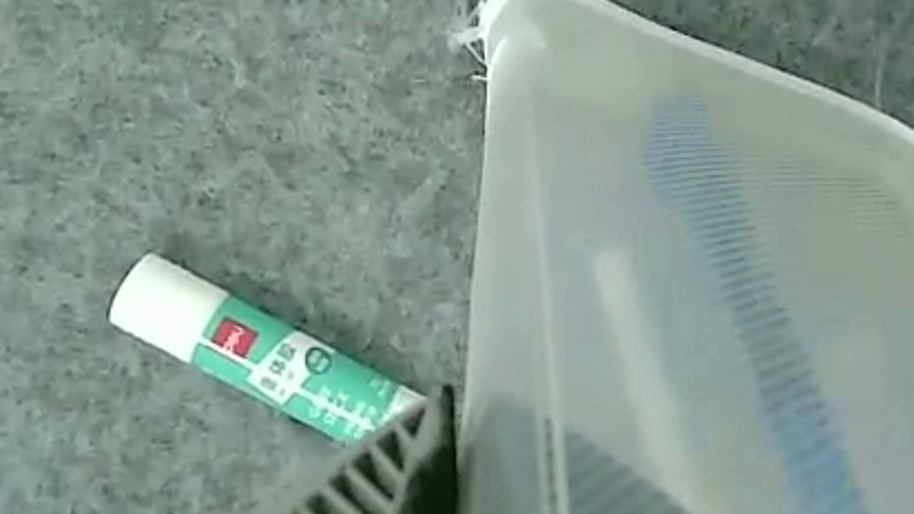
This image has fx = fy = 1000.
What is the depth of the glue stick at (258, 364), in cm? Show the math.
True span ≈ 1.8 cm
Edges: (244, 392), (279, 323)
Span in the image = √((279 - 244)² + (392 - 323)²) = 77 px
Distance = focal length · true span / span in the image = 1000 · 1.8 / 77 = 23.4 cm
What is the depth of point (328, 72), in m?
0.252
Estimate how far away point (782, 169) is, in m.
0.253
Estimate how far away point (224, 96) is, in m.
0.249
